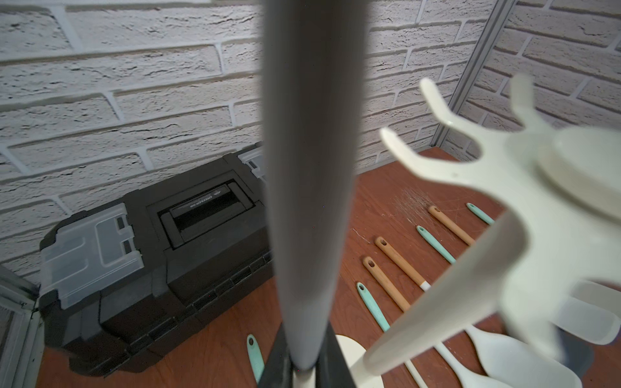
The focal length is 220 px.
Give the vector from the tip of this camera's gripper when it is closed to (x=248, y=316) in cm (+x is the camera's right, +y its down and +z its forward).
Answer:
(-10.5, 14.9, 30.6)

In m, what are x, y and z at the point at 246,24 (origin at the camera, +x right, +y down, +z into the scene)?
(-0.094, -0.264, 0.348)

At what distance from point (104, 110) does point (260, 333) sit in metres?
0.419

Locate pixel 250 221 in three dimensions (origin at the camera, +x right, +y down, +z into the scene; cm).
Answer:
(-8.2, 3.0, 32.6)

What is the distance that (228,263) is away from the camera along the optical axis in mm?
318

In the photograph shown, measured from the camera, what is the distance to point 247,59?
1.246ft

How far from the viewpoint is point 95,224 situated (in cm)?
30.9

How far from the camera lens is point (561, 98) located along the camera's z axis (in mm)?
523

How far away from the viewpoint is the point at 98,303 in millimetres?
247

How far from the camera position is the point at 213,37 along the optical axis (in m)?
0.338

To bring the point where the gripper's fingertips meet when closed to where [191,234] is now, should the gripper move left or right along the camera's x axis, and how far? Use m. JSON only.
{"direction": "left", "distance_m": 0.159}

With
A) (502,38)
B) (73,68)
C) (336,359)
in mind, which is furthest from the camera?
(502,38)

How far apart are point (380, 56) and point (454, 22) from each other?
0.726 feet

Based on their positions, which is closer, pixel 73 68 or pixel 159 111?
pixel 73 68

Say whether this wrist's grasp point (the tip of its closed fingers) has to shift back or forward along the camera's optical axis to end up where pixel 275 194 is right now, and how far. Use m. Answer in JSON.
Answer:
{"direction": "back", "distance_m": 0.050}

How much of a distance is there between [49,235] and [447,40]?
873 mm

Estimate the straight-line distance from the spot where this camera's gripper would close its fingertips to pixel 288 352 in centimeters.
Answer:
2.7

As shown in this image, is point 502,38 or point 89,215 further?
point 502,38

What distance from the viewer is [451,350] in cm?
37.4

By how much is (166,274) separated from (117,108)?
25.8 cm

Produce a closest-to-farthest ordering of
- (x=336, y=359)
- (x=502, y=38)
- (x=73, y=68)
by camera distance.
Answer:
(x=336, y=359)
(x=73, y=68)
(x=502, y=38)

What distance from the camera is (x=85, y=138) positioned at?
341 mm

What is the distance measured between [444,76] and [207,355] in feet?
2.814

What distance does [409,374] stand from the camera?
35.2 centimetres

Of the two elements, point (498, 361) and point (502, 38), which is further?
point (502, 38)

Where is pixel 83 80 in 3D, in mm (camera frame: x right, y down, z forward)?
(-306, -156, 300)

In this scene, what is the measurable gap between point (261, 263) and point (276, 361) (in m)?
0.306
